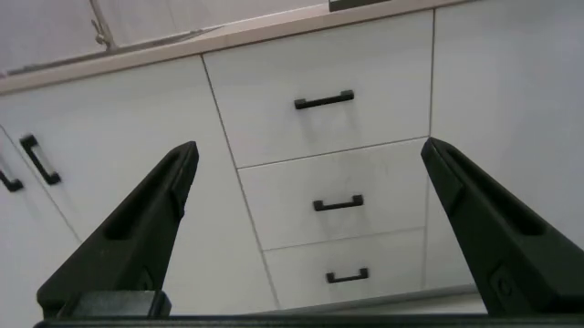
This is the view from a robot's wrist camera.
Q1. Tell me the distance from the viewpoint to the spot at pixel x=257, y=268. Report lengths in cm. No need to be exact. Just the number.
A1. 69

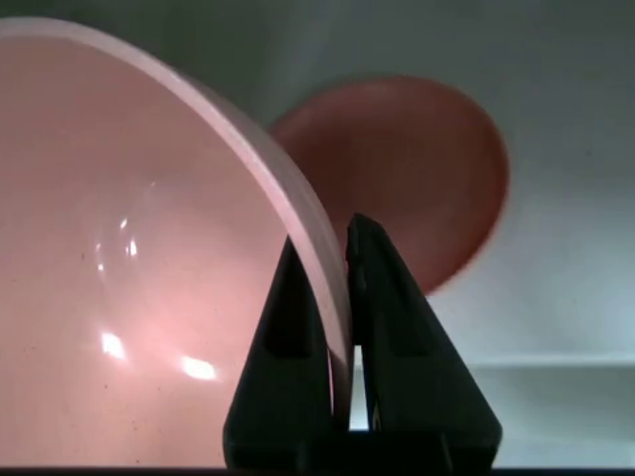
Q2. Tell me the distance from the viewpoint to the spot at pixel x=151, y=111. Report lengths in cm. No need to be exact. Just the number.
A2. 13

